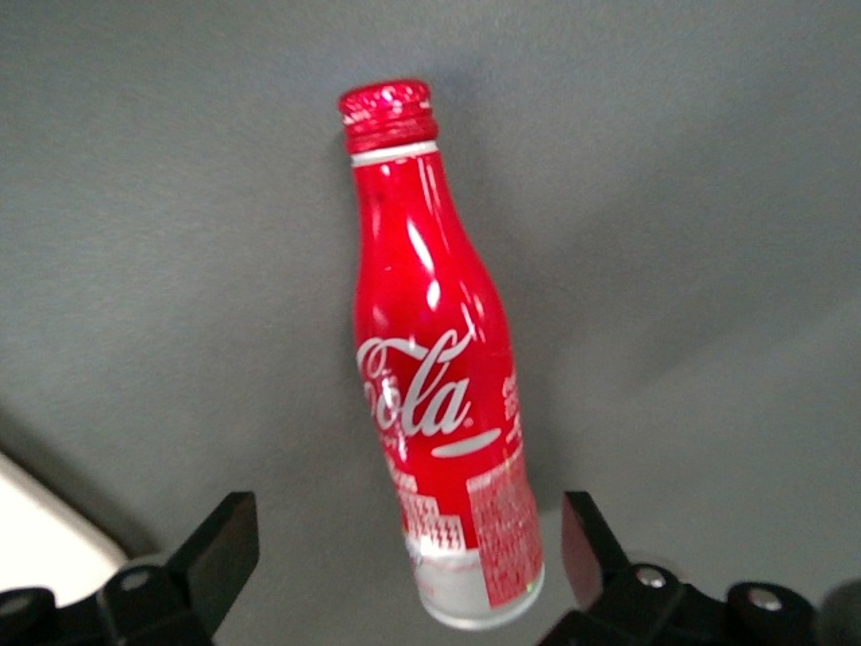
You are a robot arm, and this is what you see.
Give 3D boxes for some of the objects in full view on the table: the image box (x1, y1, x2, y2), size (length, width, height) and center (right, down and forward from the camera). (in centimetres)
- red coca-cola bottle: [339, 79, 544, 630]; [17.1, 4.6, 5.3]; [0.2, 1.3, 17.4] cm

